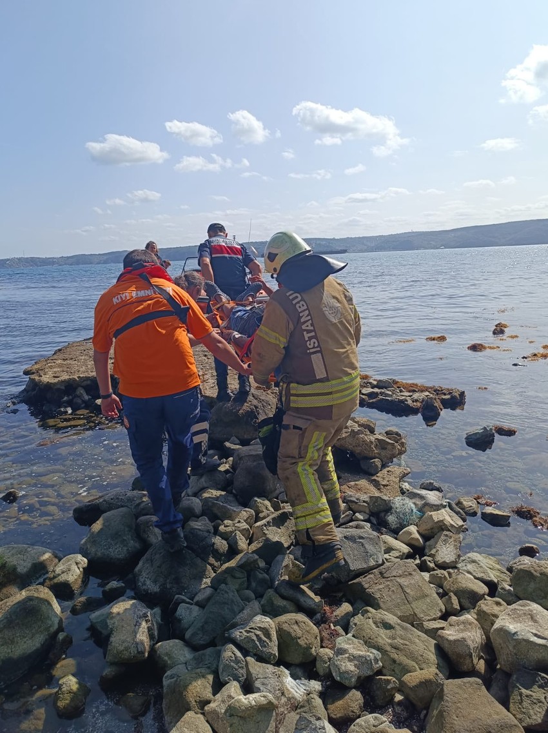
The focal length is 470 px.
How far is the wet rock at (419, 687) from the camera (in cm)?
304.5
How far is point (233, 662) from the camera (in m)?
3.277
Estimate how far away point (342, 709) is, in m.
3.049
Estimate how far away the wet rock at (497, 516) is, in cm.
571.1
